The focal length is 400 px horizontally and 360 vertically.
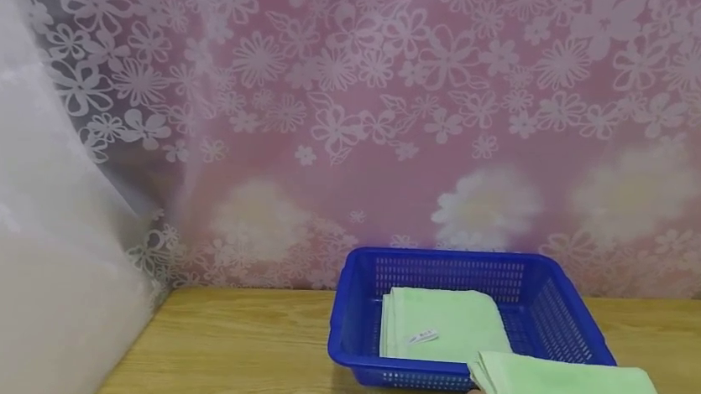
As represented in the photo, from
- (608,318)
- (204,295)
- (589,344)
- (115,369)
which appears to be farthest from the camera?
(204,295)

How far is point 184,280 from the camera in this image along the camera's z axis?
0.778 meters

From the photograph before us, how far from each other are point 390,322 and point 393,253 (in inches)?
5.17

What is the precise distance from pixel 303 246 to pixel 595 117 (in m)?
0.494

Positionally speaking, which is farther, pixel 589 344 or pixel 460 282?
pixel 460 282

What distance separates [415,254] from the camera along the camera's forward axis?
2.262 feet

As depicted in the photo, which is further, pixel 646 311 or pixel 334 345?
pixel 646 311

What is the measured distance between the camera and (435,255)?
0.687 meters

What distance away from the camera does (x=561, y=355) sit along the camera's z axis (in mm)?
548

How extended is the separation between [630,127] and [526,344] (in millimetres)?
382

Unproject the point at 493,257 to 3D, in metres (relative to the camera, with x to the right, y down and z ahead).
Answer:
(0.244, 0.114, 0.675)

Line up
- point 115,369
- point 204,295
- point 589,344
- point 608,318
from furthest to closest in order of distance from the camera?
1. point 204,295
2. point 608,318
3. point 115,369
4. point 589,344

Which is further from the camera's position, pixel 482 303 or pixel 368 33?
pixel 482 303

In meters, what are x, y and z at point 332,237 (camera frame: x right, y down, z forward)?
(-0.031, 0.078, 0.696)

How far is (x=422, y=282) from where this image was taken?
70.5 cm

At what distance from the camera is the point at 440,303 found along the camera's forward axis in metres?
0.637

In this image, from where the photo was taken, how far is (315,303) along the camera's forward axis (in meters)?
0.736

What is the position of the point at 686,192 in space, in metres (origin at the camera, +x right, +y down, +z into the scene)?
(0.505, -0.008, 0.597)

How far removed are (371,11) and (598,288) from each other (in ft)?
2.108

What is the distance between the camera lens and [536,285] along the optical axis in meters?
0.678

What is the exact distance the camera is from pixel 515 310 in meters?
0.700

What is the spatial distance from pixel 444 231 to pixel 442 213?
0.039m

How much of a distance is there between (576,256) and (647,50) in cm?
36.2
